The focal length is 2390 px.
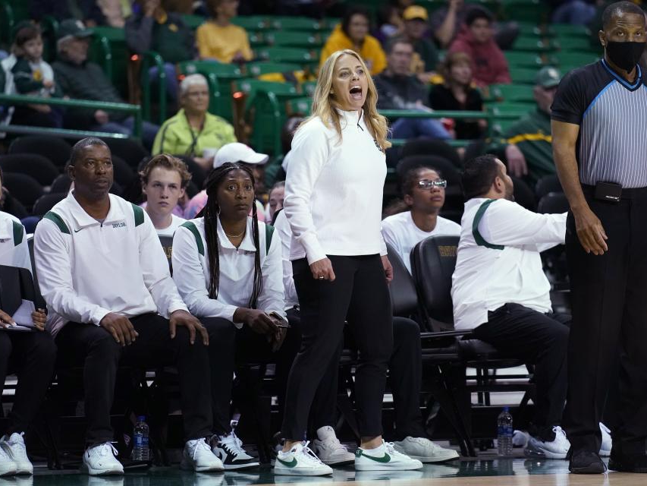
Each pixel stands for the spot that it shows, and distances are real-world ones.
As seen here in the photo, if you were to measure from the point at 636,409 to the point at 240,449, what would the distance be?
2126 mm

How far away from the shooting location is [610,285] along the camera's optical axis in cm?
1007

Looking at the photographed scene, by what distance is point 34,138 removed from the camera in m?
19.1

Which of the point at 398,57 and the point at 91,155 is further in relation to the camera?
the point at 398,57

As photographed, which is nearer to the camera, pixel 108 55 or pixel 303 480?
pixel 303 480

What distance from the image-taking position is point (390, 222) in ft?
49.0

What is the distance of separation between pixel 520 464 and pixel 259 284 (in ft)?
5.84

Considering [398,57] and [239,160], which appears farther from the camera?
[398,57]

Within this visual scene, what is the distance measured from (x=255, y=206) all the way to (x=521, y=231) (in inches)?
56.4

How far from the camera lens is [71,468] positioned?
37.3 ft

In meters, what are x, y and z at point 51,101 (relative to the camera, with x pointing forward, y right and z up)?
(19.48, -2.21, 1.15)

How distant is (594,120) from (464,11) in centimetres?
1985

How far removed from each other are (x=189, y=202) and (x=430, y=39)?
1344cm

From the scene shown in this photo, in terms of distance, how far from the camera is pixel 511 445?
12.7 m

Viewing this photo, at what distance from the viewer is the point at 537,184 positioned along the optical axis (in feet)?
65.8

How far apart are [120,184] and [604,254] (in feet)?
27.3

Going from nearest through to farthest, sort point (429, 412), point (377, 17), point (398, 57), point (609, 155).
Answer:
point (609, 155)
point (429, 412)
point (398, 57)
point (377, 17)

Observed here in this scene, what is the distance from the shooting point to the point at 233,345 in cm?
1157

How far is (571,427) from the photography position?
1014 cm

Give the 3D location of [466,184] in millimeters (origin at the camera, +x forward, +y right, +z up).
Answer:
(13373, 797, 324)

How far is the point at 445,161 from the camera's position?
19.9m

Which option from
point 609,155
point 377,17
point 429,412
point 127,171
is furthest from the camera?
point 377,17

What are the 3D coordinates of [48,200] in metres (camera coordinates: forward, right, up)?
(15.16, -1.74, 0.27)
